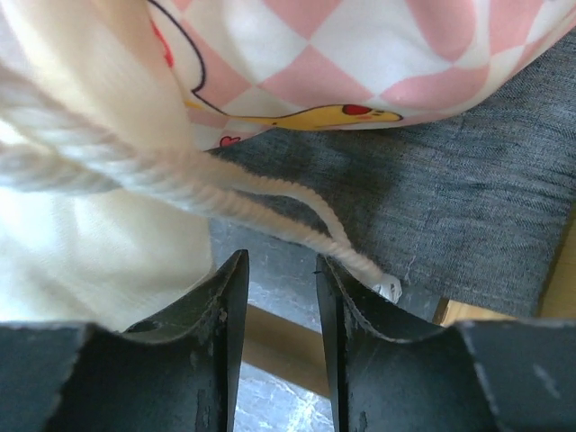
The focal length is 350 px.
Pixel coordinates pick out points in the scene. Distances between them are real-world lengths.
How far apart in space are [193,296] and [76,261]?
0.133ft

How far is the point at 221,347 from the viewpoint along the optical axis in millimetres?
89

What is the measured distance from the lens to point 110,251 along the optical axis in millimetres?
106

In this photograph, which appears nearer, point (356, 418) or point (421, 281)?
point (356, 418)

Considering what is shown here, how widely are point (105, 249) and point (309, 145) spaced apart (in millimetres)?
100

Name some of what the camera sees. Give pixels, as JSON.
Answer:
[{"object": "cream cord", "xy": [270, 202]}]

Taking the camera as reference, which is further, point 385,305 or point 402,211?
point 402,211

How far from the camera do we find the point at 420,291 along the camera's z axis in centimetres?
15.2

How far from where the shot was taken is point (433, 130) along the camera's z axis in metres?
0.16

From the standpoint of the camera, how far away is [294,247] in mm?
235

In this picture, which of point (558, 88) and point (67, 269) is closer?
point (67, 269)

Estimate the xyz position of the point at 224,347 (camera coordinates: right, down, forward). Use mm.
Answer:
(-16, 35, 93)

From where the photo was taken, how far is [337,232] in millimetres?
159

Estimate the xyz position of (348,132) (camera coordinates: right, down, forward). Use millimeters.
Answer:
(29, -39, 162)

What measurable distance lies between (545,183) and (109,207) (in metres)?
0.16

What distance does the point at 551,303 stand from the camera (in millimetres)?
139

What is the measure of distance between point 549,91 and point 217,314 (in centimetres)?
16.0

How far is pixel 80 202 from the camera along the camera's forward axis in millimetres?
99
